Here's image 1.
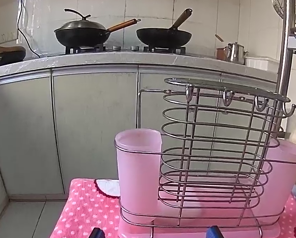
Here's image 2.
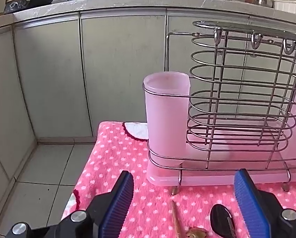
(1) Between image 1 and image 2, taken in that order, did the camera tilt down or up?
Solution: down
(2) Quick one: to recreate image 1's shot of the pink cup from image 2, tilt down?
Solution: no
